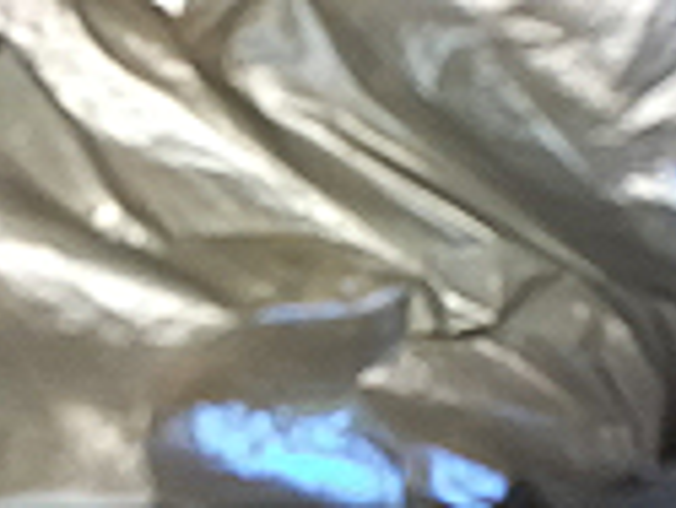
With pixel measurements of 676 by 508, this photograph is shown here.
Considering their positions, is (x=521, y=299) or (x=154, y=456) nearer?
(x=154, y=456)

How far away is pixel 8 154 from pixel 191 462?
10.1cm

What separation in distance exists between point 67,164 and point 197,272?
50mm

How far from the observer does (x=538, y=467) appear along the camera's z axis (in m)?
0.14

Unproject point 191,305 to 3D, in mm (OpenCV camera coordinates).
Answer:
(-42, 15, 144)

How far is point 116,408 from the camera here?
5.19 inches

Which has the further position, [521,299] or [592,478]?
[521,299]

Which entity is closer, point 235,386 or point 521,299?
point 235,386

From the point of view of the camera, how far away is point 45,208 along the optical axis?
144mm

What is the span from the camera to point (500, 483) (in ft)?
0.47

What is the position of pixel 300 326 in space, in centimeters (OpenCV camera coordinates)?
(-1.1, 2.2, 14.9)

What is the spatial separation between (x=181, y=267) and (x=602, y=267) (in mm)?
142

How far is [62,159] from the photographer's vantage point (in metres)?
0.15

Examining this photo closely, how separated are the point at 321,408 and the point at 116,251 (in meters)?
0.07

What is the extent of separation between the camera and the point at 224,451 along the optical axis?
5.17 inches

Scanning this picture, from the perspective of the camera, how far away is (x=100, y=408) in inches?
5.40

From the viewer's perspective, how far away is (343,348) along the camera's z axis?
0.15m

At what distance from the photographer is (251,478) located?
0.13 m

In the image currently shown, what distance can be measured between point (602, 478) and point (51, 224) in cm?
18.1

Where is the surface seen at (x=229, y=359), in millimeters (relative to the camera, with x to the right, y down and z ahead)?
(-30, 30, 141)

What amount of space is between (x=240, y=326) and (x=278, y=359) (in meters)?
0.01
